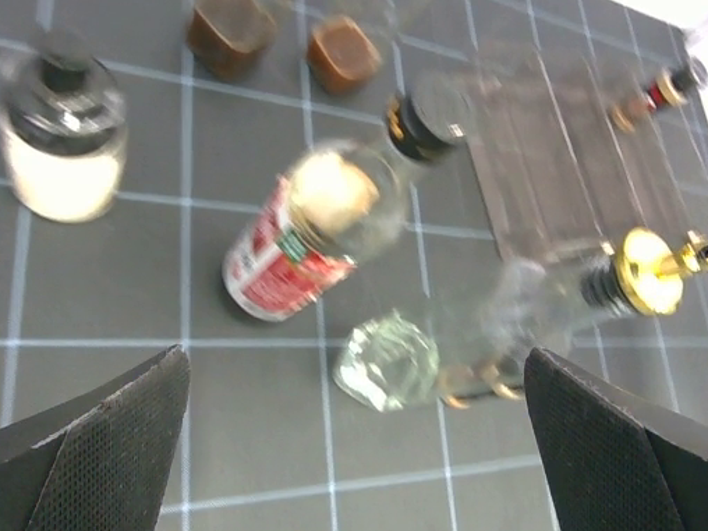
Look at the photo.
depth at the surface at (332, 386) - 0.423 m
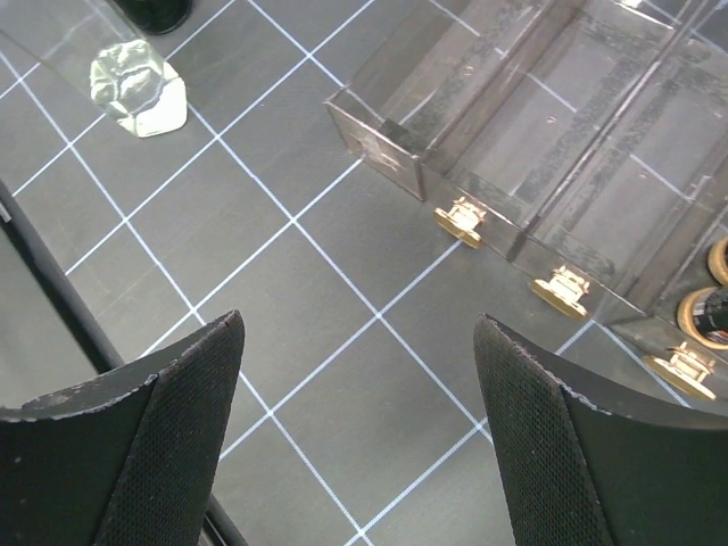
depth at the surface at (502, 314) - 0.318 m
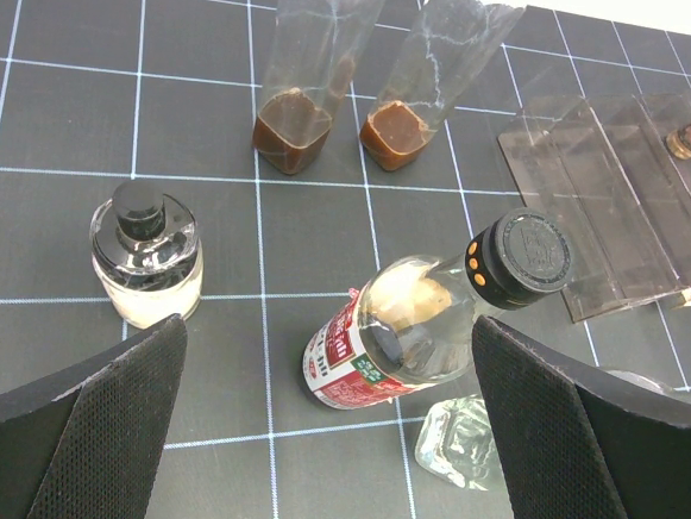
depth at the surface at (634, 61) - 0.666 m
